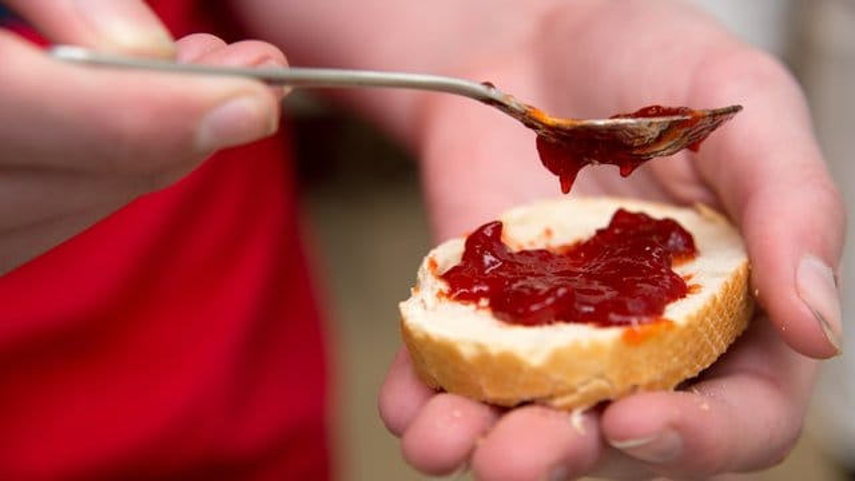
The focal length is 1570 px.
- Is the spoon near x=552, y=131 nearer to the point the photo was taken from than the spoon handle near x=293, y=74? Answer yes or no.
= no
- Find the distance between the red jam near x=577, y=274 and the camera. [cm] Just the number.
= 33.8
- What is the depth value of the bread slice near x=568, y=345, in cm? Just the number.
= 31.0
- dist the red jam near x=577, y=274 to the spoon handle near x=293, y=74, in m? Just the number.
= 0.088
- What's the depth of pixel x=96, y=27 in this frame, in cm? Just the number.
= 27.3
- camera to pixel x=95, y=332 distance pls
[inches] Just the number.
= 15.3
